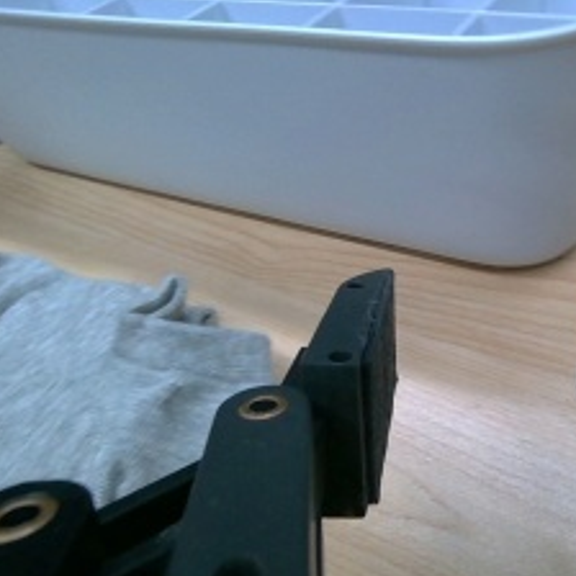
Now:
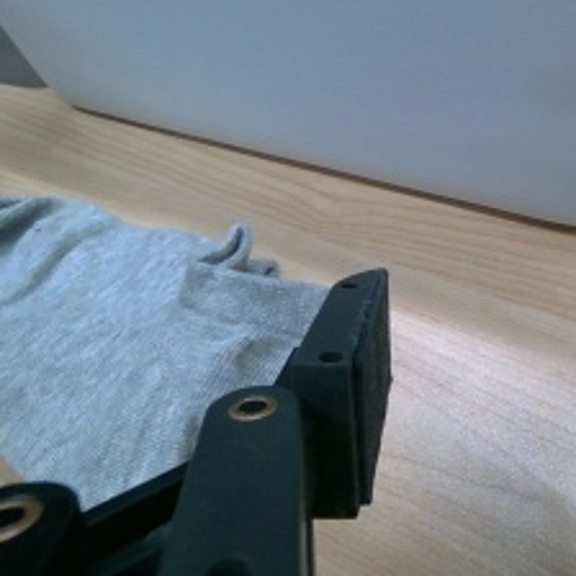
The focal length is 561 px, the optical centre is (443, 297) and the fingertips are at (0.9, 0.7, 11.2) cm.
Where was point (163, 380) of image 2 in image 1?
[93, 427]
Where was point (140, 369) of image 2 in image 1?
[72, 417]
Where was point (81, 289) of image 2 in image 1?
[21, 341]
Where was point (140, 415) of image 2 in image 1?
[68, 462]
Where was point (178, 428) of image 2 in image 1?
[102, 473]
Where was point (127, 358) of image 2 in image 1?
[61, 407]
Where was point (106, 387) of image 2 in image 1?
[39, 436]
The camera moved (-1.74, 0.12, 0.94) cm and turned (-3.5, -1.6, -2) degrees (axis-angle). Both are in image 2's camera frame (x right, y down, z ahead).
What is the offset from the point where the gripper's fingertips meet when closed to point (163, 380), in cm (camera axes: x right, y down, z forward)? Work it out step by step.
Match in image 1: (93, 427)
Lens distortion: small
Without the rotation = (93, 427) rotated by (3.5, 1.6, 2) degrees = (115, 378)
Disparity in x = 115 - 163 = -48 px
Pixels from centre = 115 - 443 = -328 px
Depth = (focal length · move right - pixels from centre · move ahead) / disparity = (561 · (-1.74) - (-328) · 0.94) / (-48) = (-976.14 - (-308.32)) / (-48) = -667.82 / (-48) = 13.9 cm
Right of the camera = (x - centre x) · depth / focal length = (163 - 443) · 13.9 / 561 = -6.9 cm
Down from the camera = (y - centre y) · depth / focal length = (380 - 297) · 13.9 / 561 = 2.1 cm
Offset = (right, down, depth) - fingertips = (-6.9, 2.1, 13.9) - (0.9, 0.7, 11.2) = (-7.8, 1.4, 2.7) cm
Between the fingers? no
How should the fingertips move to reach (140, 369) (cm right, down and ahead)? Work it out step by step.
Match in image 1: (72, 417)
Lens distortion: small
Without the rotation = (72, 417) rotated by (3.5, 1.6, 2) degrees = (95, 367)
Disparity in x = 95 - 140 = -45 px
Pixels from centre = 95 - 443 = -348 px
Depth = (focal length · move right - pixels from centre · move ahead) / disparity = (561 · (-1.74) - (-348) · 0.94) / (-45) = (-976.14 - (-327.12)) / (-45) = -649.02 / (-45) = 14.4 cm
Right of the camera = (x - centre x) · depth / focal length = (140 - 443) · 14.4 / 561 = -7.8 cm
Down from the camera = (y - centre y) · depth / focal length = (369 - 297) · 14.4 / 561 = 1.8 cm
Offset = (right, down, depth) - fingertips = (-7.8, 1.8, 14.4) - (0.9, 0.7, 11.2) = (-8.7, 1.1, 3.2) cm
Between the fingers? no
